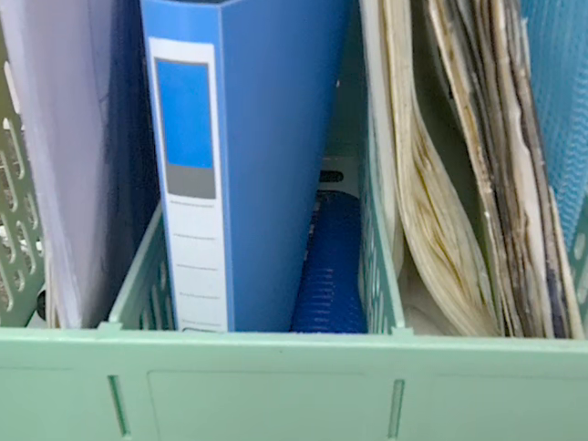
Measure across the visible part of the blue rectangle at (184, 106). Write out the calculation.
True span ≈ 2.5 cm
Edges: (181, 62), (189, 166)
Apparent span = √((189 - 181)² + (166 - 62)²) = 104 px
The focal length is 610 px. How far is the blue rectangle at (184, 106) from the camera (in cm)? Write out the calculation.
Depth = focal length · true span / apparent span = 610 · 2.5 / 104 = 14.7 cm
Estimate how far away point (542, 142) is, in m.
0.171
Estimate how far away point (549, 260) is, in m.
0.183
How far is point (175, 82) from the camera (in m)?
0.148
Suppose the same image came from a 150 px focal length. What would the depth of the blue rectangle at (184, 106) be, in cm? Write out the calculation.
Depth = focal length · true span / apparent span = 150 · 2.5 / 104 = 3.6 cm
